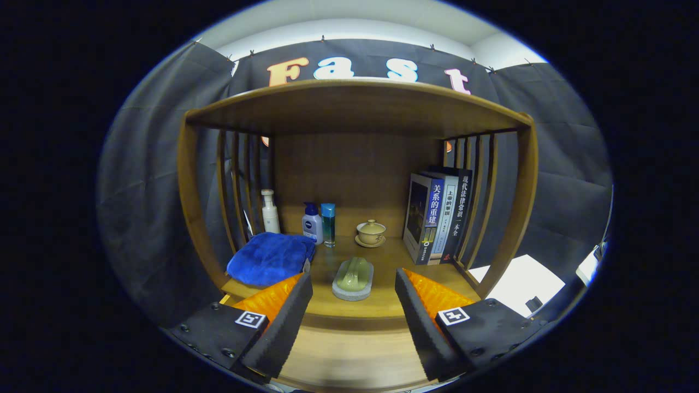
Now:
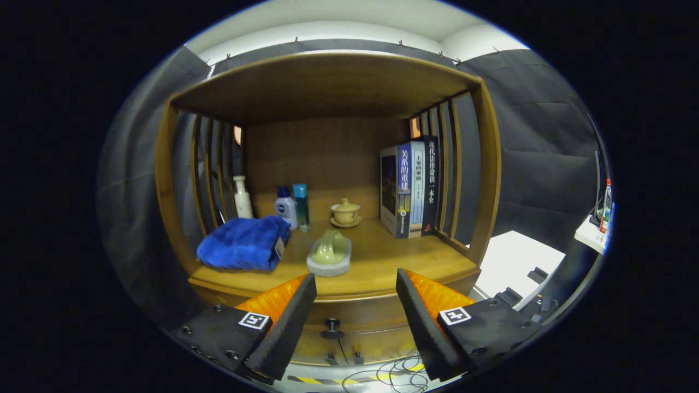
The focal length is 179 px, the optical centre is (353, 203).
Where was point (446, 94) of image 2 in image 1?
[489, 128]
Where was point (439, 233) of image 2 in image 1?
[457, 263]
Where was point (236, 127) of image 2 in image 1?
[263, 138]
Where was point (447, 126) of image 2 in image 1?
[484, 160]
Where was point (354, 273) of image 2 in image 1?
[373, 299]
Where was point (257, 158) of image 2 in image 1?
[285, 169]
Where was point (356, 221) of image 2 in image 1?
[379, 242]
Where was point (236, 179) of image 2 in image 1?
[264, 193]
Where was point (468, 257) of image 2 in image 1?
[477, 291]
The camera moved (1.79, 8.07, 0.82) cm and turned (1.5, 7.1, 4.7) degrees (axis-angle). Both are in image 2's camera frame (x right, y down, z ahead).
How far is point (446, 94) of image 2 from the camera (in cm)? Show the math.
In image 1: (489, 128)
Lens distortion: too large to triangulate
Estimated depth ≈ 27.2 cm
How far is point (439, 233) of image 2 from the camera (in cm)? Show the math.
In image 1: (457, 263)
Lens distortion: too large to triangulate
Estimated depth ≈ 39.5 cm
